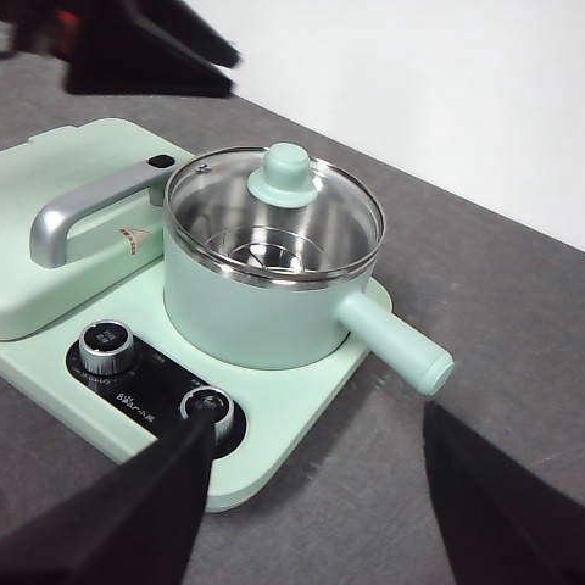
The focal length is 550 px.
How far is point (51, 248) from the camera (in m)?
0.37
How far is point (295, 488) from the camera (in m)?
0.39
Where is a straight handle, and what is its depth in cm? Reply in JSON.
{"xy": [394, 343], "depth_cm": 35.5}
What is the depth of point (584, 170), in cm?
67.5
